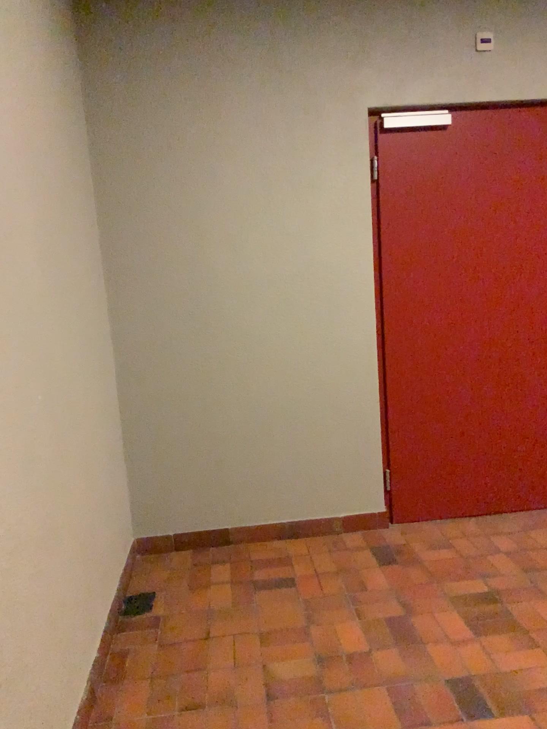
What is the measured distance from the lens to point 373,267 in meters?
3.11

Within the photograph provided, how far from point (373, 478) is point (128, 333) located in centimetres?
150

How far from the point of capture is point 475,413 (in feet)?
10.8

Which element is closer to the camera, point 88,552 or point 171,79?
point 88,552

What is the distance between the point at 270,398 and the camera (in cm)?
315

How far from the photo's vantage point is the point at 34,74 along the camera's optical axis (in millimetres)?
2049

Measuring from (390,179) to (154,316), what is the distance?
1384 mm

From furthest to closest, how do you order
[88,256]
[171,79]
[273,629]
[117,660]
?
1. [171,79]
2. [88,256]
3. [273,629]
4. [117,660]

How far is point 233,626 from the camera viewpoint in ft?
8.05

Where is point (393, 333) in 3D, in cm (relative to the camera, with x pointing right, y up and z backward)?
(64, 12, -319)

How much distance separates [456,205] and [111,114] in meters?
1.77

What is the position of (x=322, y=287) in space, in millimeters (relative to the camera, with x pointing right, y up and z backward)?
(253, 352, -3088)

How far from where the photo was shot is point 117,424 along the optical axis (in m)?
3.03

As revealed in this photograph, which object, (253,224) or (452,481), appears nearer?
(253,224)

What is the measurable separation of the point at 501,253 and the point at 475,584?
166 cm

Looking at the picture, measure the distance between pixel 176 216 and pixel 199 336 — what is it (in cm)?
60

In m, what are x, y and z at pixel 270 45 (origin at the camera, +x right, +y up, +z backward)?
(-0.01, 1.49, -2.90)

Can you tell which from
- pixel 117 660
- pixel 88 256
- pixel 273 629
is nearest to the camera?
pixel 117 660

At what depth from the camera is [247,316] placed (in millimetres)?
3078

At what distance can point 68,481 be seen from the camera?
6.64 feet

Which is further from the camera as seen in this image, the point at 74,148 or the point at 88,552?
the point at 74,148

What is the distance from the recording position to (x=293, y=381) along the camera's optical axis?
10.3ft

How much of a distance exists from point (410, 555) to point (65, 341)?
1.93m
